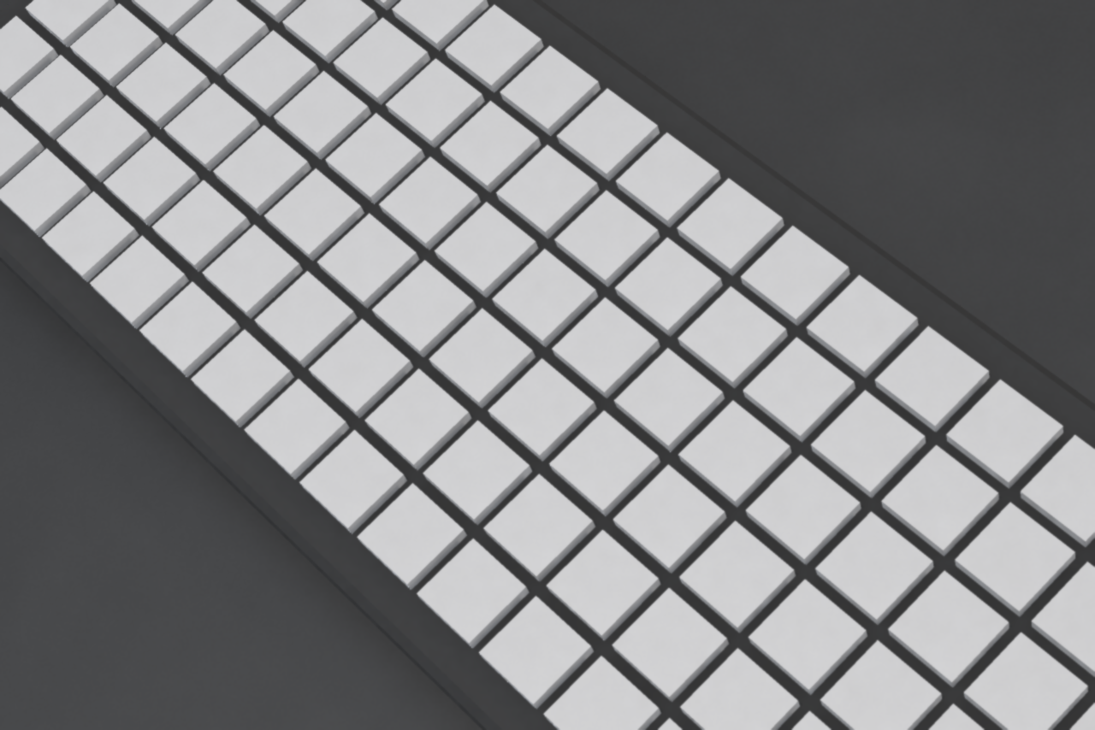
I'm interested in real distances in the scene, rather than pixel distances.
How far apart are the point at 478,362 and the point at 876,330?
84mm

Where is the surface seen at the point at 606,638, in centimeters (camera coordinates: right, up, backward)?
(1.2, -5.4, -44.4)

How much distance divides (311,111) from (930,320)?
152 millimetres

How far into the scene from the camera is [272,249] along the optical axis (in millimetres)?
502

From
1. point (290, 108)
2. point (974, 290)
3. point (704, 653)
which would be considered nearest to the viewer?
point (704, 653)

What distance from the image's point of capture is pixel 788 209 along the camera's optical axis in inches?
18.94

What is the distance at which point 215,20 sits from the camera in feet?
1.758

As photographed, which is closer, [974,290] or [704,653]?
[704,653]

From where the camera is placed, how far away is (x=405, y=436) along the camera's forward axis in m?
0.472

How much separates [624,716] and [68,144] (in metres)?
0.199

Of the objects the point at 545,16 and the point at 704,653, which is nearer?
the point at 704,653

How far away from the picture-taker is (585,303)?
47.9 centimetres

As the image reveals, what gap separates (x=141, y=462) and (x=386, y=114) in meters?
0.097

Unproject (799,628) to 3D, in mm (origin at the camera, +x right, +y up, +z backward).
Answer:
(49, -51, -434)

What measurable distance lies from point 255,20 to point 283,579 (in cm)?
13.8

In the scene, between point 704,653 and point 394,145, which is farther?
point 394,145

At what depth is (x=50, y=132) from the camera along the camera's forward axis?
1.742 ft

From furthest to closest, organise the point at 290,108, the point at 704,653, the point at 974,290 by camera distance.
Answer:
the point at 290,108 → the point at 974,290 → the point at 704,653

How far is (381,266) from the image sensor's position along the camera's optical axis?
49.3 centimetres

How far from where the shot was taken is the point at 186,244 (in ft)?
1.664

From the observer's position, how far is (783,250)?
1.553 feet

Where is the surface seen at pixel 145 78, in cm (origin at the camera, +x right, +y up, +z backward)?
(-9.5, 6.8, -53.2)

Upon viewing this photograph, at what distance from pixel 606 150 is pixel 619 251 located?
1.05 inches
